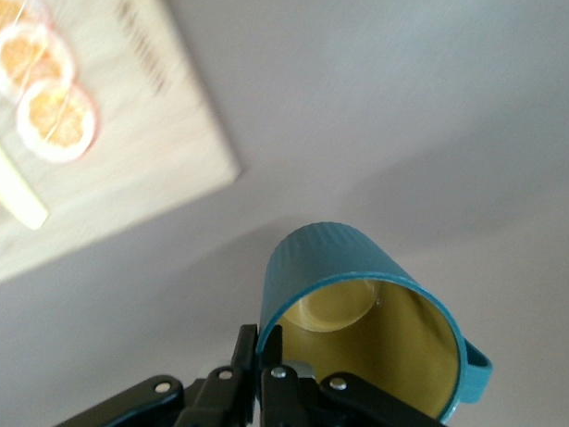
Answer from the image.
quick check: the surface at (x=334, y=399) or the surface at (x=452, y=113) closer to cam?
surface at (x=334, y=399)
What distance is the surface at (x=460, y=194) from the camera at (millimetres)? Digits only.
315
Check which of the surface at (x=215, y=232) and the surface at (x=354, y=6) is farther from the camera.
surface at (x=215, y=232)
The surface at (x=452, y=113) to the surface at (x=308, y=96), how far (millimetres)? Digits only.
122
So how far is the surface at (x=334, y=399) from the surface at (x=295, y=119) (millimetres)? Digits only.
239
